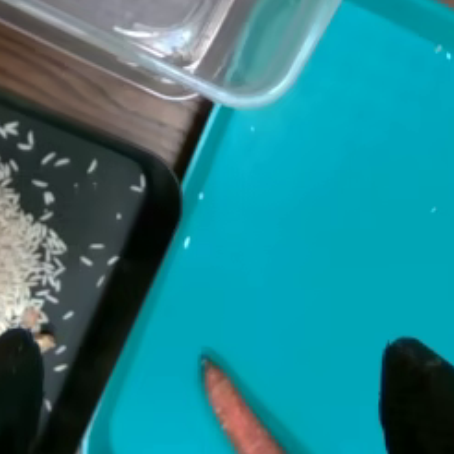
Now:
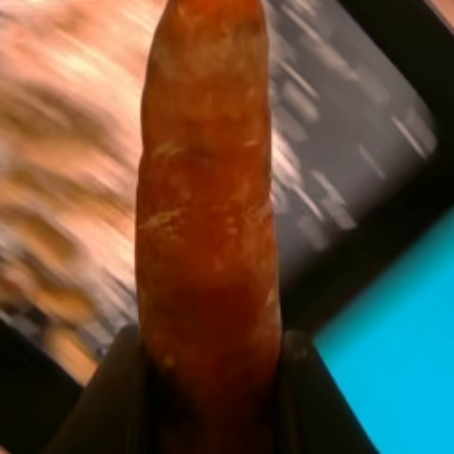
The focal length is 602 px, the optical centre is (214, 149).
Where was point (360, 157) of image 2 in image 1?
[112, 219]
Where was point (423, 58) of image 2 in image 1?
[117, 140]
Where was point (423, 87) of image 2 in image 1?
[131, 156]
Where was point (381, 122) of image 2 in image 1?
[115, 190]
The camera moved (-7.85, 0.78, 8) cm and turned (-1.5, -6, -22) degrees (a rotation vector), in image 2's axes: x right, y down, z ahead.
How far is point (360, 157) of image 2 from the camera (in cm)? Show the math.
Match in image 1: (112, 219)
Lens distortion: small
Corrected for the turn = (112, 219) rotated by (1.5, 6, 22) degrees = (159, 172)
Shift in x = 159 - 360 = -201 px
Pixels from centre = 159 - 214 = -55 px
Depth = (focal length · move right - pixels from centre · move ahead) / shift = (602 · (-7.85) - (-55) · 8) / (-201) = (-4725.7 - (-440)) / (-201) = -4285.7 / (-201) = 21.3 cm
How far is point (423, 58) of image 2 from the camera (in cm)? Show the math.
Match in image 1: (117, 140)
Lens distortion: small
Corrected for the turn = (117, 140) rotated by (1.5, 6, 22) degrees = (193, 101)
Shift in x = 193 - 423 = -230 px
Pixels from centre = 193 - 214 = -21 px
Depth = (focal length · move right - pixels from centre · move ahead) / shift = (602 · (-7.85) - (-21) · 8) / (-230) = (-4725.7 - (-168)) / (-230) = -4557.7 / (-230) = 19.8 cm
